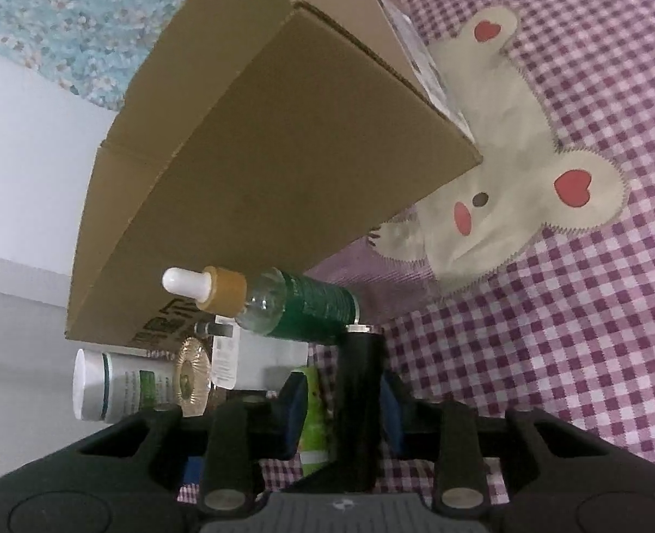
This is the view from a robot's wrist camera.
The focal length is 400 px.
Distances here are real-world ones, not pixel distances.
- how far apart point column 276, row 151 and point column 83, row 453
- Estimated: 12 cm.
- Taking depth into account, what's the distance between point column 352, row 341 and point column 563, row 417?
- About 10 cm.
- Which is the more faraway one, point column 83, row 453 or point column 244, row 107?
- Farther: point column 244, row 107
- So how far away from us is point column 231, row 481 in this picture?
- 6 cm from the camera.
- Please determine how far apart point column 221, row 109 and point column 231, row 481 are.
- Straight line: 11 cm.
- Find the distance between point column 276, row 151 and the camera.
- Approximately 15 cm.
